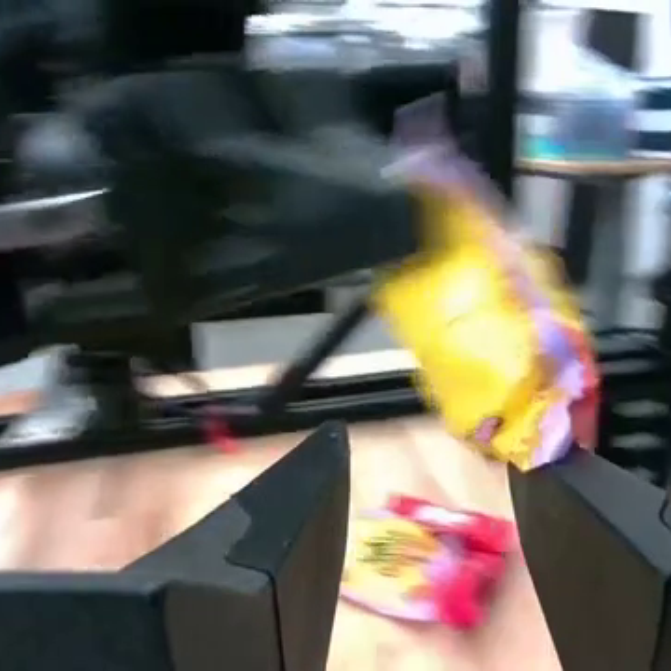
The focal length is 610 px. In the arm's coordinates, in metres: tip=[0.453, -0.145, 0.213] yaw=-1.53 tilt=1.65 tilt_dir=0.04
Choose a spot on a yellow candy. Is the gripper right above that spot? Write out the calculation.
Yellow candy: pixel (492, 336)
Going straight down, the gripper lands at: (432, 446)
Error right in the picture ≈ 0.010 m
Error up in the picture ≈ -0.002 m
Picture right, in the arm's axes = (cos(yaw), sin(yaw)) = (cos(-1.53), sin(-1.53)) = (0.041, -0.999)
Picture up, in the arm's axes = (-sin(yaw), cos(yaw)) = (0.999, 0.041)
Move = error right × picture right + error up × picture up = 0.010 × (0.041, -0.999) + (-0.002) × (0.999, 0.041) = (-0.002, -0.010) m
Goal = tip + move = (0.453, -0.145) + (-0.002, -0.010) = (0.451, -0.155) m
Distance to move = √((-0.002)² + (-0.010)²) = 0.010 m
Lined up (within 0.02 m)? 0.010 < 0.02, so yes
